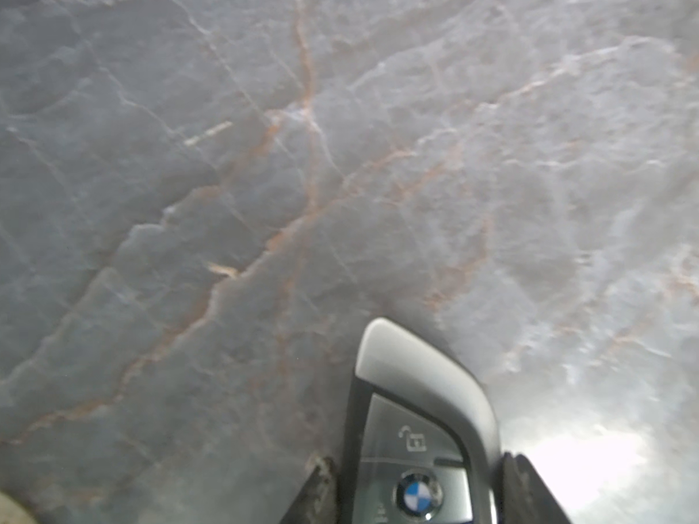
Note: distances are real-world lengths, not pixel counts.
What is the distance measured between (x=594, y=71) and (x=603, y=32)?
1.0 centimetres

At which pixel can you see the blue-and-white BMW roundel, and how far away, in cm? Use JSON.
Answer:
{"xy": [419, 496], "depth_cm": 8.4}

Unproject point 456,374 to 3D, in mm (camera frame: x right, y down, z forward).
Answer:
(25, 24, 85)

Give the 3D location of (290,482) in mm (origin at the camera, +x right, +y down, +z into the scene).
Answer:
(-14, 52, 104)

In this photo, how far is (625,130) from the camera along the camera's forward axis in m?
0.094

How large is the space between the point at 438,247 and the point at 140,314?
7.3 centimetres

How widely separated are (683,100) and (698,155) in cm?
1.5

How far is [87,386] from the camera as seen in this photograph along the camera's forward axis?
104mm

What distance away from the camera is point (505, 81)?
0.313ft

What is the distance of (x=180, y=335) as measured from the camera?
0.337ft

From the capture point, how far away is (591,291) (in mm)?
97

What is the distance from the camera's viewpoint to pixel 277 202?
10.0 cm

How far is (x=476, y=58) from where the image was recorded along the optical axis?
0.095 meters

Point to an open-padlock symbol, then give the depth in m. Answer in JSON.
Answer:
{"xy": [411, 439], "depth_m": 0.085}

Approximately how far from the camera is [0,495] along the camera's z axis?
4.10 inches
